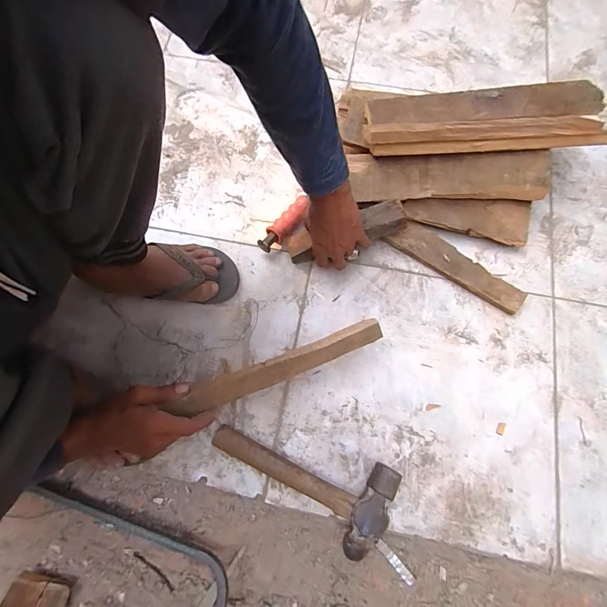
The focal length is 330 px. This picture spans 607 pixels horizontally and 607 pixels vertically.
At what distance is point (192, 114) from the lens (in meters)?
0.67

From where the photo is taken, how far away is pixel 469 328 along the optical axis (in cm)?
53.3

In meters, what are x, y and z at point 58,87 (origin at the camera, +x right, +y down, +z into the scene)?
(-0.136, -0.120, 0.185)

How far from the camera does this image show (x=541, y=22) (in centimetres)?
73.9

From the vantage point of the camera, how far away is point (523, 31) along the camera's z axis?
730 mm

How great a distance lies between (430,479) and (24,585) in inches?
22.73

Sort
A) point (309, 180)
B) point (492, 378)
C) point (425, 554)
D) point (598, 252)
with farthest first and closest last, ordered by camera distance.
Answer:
1. point (598, 252)
2. point (492, 378)
3. point (425, 554)
4. point (309, 180)

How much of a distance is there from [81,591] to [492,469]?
2.018 feet

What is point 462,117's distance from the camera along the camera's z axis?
528 millimetres

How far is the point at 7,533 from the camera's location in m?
0.47

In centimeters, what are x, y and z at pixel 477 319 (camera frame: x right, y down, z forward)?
(28.1, 2.6, 53.8)

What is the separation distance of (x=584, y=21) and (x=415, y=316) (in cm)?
80.5

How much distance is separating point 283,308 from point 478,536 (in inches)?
16.53

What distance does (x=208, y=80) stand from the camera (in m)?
0.69

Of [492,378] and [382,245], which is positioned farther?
[382,245]

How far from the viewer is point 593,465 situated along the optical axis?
0.47m

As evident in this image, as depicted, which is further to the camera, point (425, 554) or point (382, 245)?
point (382, 245)

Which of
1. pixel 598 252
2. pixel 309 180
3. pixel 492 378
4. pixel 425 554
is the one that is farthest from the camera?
pixel 598 252

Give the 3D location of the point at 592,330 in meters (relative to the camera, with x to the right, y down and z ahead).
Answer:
(0.462, 0.043, 0.532)

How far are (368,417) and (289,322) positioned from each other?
0.618 ft

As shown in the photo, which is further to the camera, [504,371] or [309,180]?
[504,371]

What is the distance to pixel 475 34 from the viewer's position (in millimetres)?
730

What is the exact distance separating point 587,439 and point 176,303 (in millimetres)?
659
